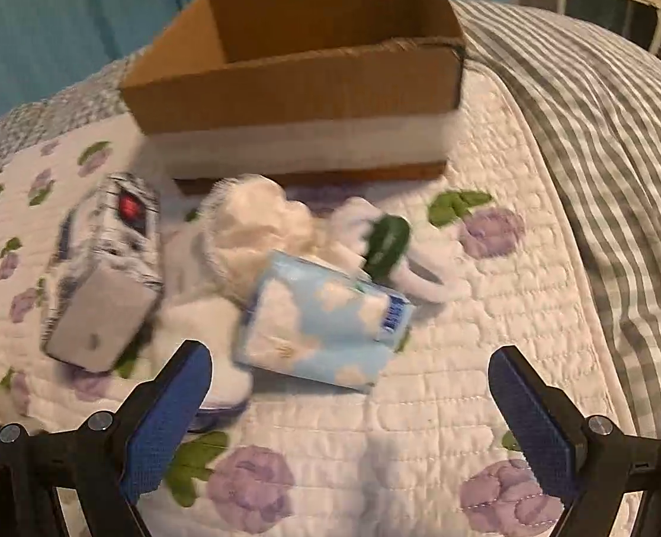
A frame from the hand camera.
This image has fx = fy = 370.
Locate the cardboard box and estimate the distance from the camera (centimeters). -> x=304, y=83, 18.0 cm
